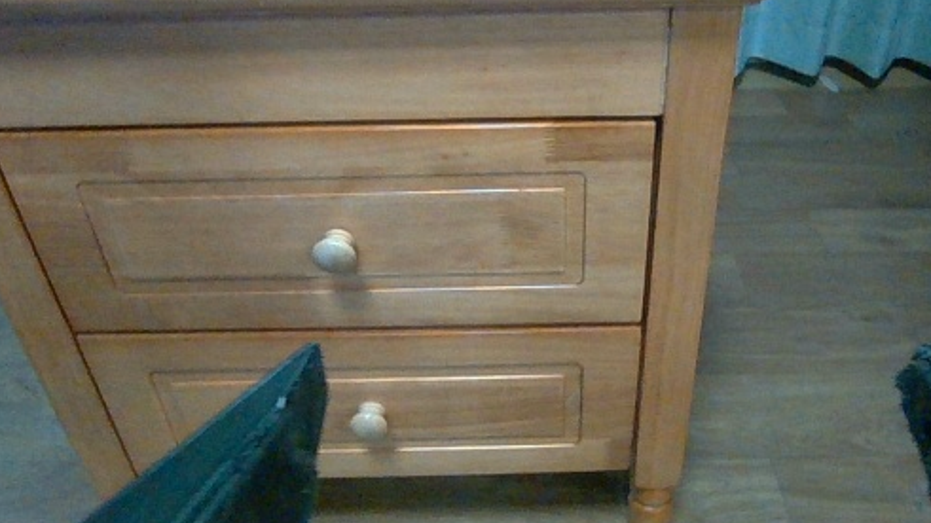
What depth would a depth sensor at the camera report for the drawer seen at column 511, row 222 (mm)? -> Looking through the camera, the drawer seen at column 511, row 222 is about 467 millimeters away.
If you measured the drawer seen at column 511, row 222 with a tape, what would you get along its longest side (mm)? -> The true length of the drawer seen at column 511, row 222, not its pixel size, is 380 millimeters.
